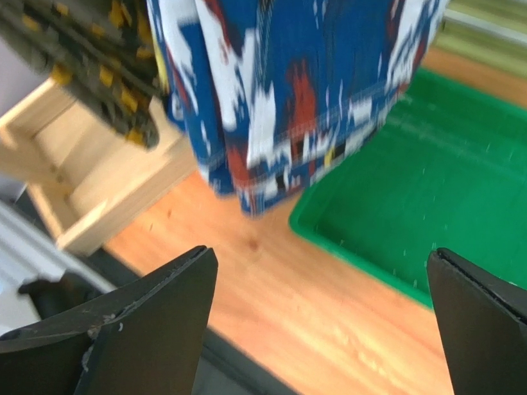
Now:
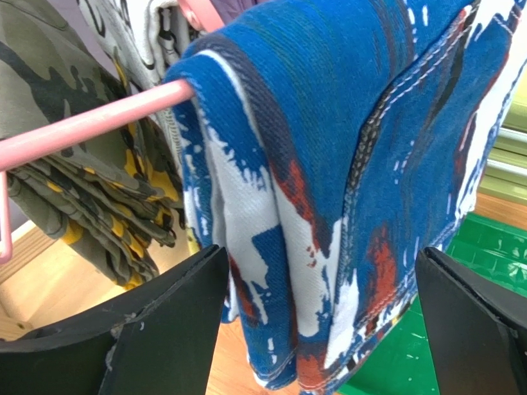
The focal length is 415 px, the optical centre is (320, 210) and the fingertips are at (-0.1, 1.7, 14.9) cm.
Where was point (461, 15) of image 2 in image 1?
out of view
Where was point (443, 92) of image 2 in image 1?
out of view
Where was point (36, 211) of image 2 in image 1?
[17, 46]
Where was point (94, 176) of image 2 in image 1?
[69, 16]
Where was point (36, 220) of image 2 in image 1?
[23, 54]
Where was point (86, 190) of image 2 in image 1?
[67, 34]
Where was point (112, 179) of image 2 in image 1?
[88, 21]
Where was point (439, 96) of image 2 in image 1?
out of view
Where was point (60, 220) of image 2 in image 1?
[45, 60]
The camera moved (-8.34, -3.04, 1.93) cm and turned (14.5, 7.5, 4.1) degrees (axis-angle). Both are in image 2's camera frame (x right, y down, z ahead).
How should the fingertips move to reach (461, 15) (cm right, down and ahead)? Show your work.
Same point in image 1: out of view, so can't triangulate
Depth ≈ 14.3 cm
Right of the camera = (x - centre x) * depth / focal length = (461 - 320) * 14.3 / 415 = 4.9 cm
Down from the camera = (y - centre y) * depth / focal length = (15 - 210) * 14.3 / 415 = -6.7 cm
From the fingertips = (right, down, depth) - fingertips = (4.9, -6.7, 14.3) - (-0.1, 1.7, 14.9) = (5.0, -8.4, -0.6) cm
Between the fingers? no
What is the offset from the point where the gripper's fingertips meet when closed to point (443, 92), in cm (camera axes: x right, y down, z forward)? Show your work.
Same point in image 1: out of view, so can't triangulate
Depth ≈ 15.6 cm
Right of the camera = (x - centre x) * depth / focal length = (443 - 320) * 15.6 / 415 = 4.6 cm
Down from the camera = (y - centre y) * depth / focal length = (92 - 210) * 15.6 / 415 = -4.4 cm
From the fingertips = (right, down, depth) - fingertips = (4.6, -4.4, 15.6) - (-0.1, 1.7, 14.9) = (4.7, -6.1, 0.7) cm
Between the fingers? no
